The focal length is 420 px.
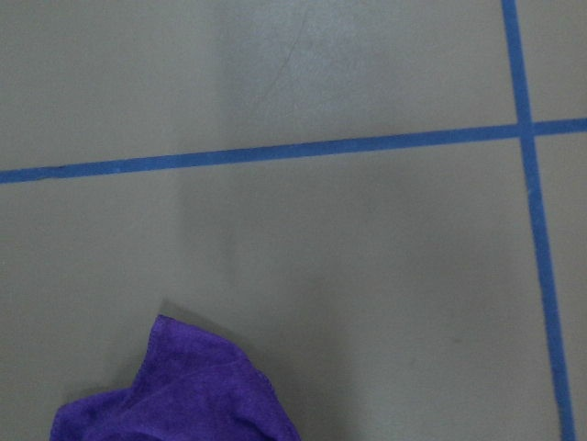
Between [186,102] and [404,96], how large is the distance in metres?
0.156

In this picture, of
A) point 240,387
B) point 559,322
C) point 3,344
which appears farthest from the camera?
point 3,344

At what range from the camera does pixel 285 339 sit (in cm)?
29.0

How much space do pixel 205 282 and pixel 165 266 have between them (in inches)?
1.23

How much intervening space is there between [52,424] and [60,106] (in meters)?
0.224

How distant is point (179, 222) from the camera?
30.2 cm

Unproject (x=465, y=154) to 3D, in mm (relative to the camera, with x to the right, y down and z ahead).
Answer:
(118, -44, 293)

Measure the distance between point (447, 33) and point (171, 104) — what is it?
0.671ft

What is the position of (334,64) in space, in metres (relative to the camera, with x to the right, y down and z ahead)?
(0.028, -0.111, 0.304)

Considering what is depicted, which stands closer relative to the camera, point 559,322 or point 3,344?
point 559,322

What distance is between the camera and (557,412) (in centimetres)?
27.4

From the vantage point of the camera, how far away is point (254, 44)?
310 millimetres

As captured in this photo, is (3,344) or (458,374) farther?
(3,344)

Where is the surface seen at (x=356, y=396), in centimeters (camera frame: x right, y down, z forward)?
(4.1, 11.8, 28.3)

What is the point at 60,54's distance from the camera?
1.049ft

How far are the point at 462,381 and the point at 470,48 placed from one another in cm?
22.9

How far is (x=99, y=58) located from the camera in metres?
0.317

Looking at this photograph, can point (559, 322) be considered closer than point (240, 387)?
No

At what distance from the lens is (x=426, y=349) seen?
283 millimetres

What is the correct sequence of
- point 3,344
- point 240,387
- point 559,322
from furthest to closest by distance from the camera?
point 3,344 > point 559,322 > point 240,387

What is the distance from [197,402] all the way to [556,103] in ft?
1.001

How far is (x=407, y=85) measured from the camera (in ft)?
0.983

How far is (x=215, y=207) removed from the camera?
30.1cm
